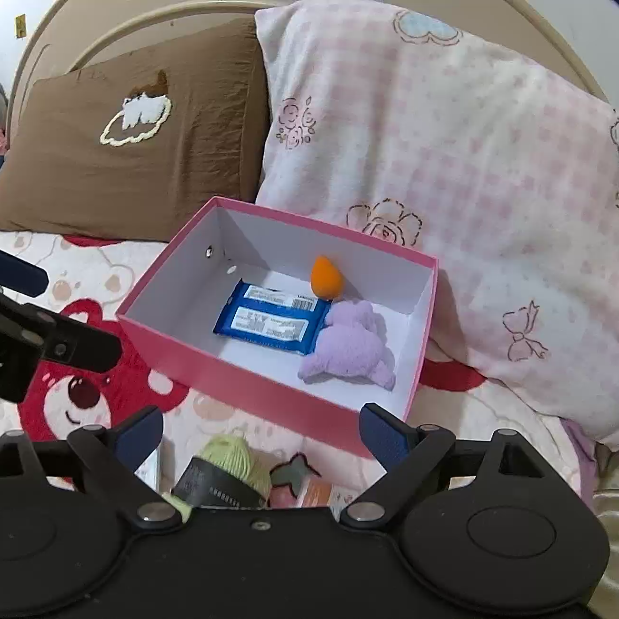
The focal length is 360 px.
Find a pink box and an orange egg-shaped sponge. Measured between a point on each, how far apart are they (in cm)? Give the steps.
Pink box: at (238, 386), depth: about 32.2 cm
Orange egg-shaped sponge: at (326, 276), depth: about 41.4 cm
Gap in the image plane: about 15.1 cm
Depth gap = 41.4 - 32.2 = 9.2 cm
Total distance = sqrt(gap in the image plane^2 + depth gap^2) = sqrt(15.1^2 + 9.2^2) = 17.7 cm
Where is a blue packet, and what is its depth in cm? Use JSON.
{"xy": [272, 324], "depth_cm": 41.6}
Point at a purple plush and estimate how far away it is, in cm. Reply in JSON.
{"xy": [352, 343], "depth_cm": 37.8}
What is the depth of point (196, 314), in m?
0.453
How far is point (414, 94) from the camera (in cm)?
28.9
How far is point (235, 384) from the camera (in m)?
0.323
